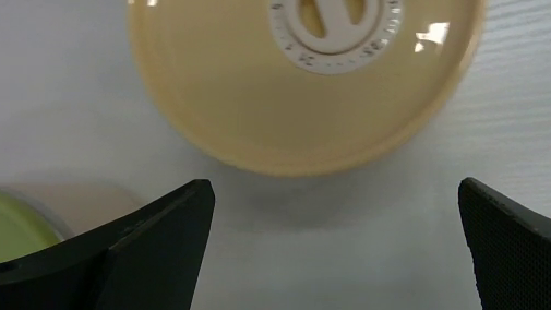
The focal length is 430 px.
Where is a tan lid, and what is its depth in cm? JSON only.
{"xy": [306, 7], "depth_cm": 13.5}
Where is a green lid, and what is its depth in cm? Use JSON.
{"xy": [12, 230], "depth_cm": 14.4}
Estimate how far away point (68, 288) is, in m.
0.072
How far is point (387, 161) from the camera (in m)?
0.192
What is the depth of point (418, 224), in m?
0.187
